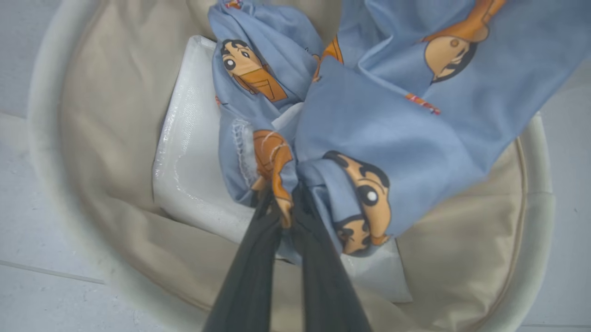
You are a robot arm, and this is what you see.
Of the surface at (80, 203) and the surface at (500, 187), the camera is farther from the surface at (500, 187).
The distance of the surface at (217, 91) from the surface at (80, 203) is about 11.6 centimetres.
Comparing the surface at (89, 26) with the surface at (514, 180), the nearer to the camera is the surface at (89, 26).
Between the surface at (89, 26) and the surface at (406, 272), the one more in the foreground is the surface at (89, 26).
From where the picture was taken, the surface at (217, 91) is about 18.0 centimetres away.
